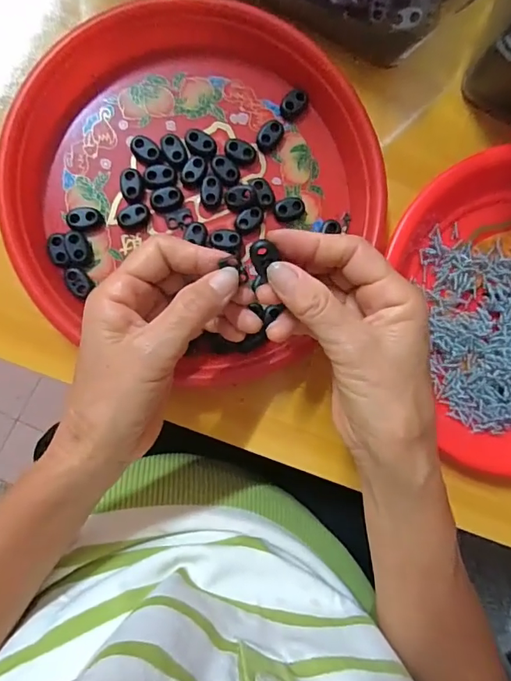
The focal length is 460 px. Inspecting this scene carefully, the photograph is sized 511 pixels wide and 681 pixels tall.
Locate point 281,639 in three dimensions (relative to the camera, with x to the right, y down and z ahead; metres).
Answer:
(0.015, 0.168, 0.260)

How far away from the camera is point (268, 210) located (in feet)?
1.052

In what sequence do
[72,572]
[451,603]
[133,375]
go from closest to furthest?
[133,375] < [451,603] < [72,572]

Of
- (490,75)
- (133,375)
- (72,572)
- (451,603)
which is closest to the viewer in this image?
(133,375)

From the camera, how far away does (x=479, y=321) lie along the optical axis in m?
0.339

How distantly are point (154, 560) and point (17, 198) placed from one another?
0.239 metres

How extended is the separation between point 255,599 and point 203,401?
0.425 feet

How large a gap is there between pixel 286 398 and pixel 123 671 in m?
0.187

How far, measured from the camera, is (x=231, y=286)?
0.241 meters

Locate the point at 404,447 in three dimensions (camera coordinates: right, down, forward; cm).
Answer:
(7.4, 5.3, 22.8)

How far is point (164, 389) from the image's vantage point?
9.01 inches

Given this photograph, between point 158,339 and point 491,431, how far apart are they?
26.2cm

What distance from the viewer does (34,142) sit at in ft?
0.943

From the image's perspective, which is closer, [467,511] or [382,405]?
[382,405]

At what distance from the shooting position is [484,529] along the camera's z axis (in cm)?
36.0

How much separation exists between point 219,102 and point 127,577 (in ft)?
1.030

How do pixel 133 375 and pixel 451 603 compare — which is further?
pixel 451 603

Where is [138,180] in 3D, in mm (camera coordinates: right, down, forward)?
(-78, -106, 306)

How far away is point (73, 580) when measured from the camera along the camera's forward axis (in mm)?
294

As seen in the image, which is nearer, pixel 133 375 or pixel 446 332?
pixel 133 375

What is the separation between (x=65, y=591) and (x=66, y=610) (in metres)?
0.016

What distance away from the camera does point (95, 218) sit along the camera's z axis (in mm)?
306

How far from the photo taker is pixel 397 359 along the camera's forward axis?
226 millimetres
